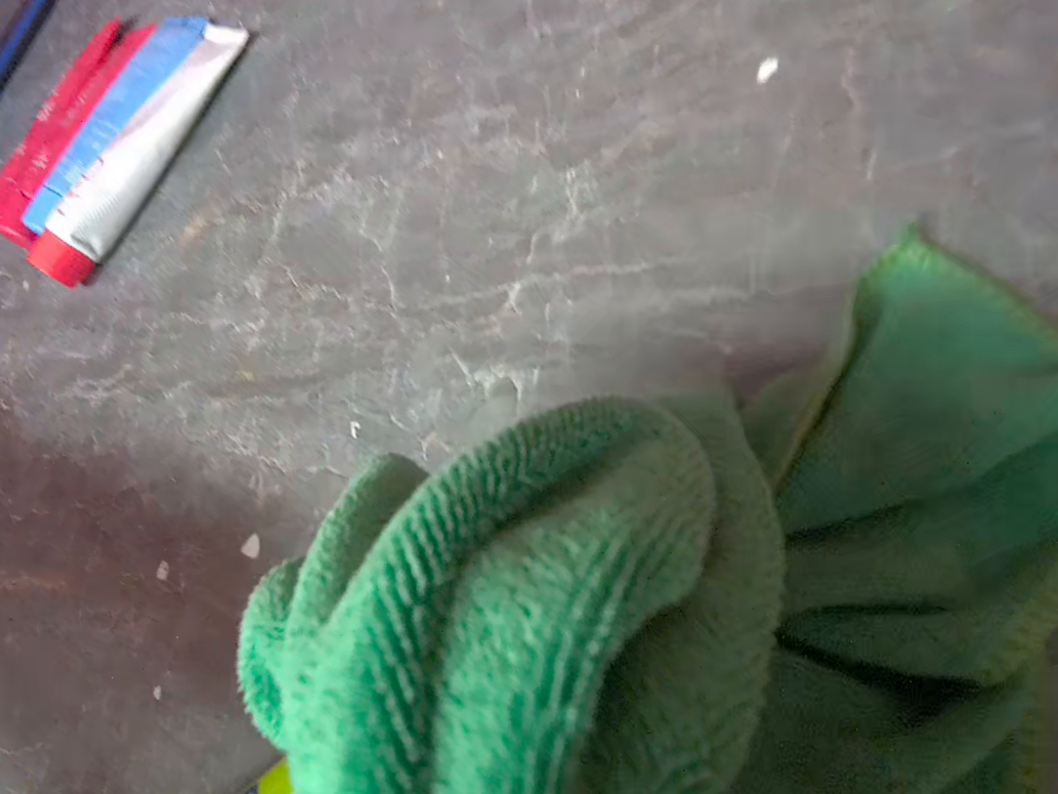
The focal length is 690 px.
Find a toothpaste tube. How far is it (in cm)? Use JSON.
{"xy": [108, 172], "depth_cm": 37.3}
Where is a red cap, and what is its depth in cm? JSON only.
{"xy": [67, 265], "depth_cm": 37.2}
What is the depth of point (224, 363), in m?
0.312
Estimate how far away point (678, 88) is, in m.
0.241
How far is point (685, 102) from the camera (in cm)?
23.8
